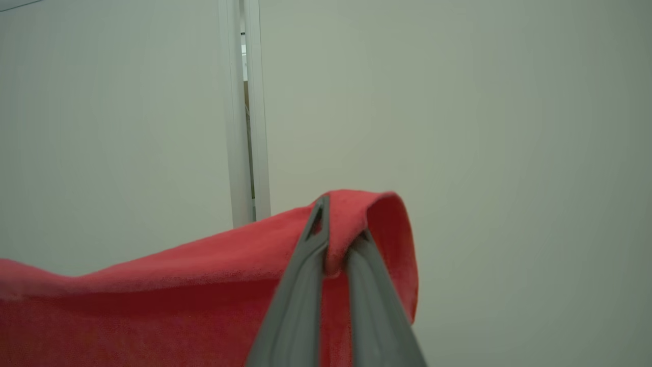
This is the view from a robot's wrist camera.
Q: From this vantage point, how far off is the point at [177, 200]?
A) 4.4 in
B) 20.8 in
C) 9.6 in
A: B)
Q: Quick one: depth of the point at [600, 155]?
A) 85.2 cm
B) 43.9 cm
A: B)
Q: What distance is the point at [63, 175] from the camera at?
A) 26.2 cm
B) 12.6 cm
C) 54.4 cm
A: C)
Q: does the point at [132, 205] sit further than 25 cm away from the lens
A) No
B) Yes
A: B)
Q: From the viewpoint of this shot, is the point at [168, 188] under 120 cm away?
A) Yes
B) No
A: A)
